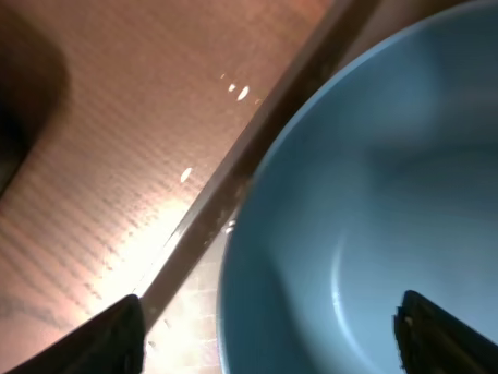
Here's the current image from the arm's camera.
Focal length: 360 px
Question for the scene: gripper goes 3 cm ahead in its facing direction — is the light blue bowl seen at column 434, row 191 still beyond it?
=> Yes
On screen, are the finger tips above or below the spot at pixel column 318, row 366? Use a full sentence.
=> The finger tips appear above the spot at pixel column 318, row 366 in the image.
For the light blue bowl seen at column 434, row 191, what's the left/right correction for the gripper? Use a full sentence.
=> Measured sideways from the fingers, the position of the light blue bowl seen at column 434, row 191 is 2.9 in right.
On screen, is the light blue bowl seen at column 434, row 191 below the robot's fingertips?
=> No.
